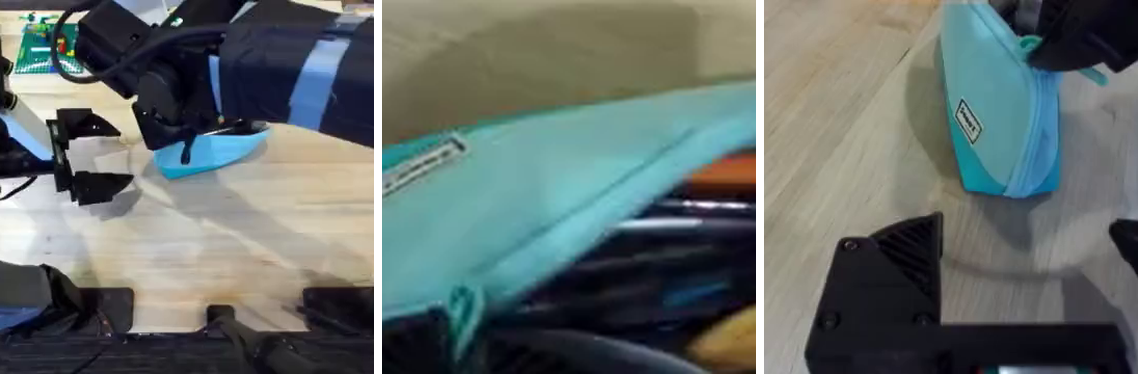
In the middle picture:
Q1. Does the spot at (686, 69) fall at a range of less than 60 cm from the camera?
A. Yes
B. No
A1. A.

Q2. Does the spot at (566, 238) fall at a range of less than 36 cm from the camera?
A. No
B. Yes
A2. B.

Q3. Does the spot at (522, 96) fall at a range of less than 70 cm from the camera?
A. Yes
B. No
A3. A.

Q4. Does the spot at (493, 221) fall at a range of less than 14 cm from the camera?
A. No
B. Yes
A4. A.

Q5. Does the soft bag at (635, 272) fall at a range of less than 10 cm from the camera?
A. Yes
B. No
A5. B.

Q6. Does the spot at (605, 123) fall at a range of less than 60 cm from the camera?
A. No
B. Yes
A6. B.

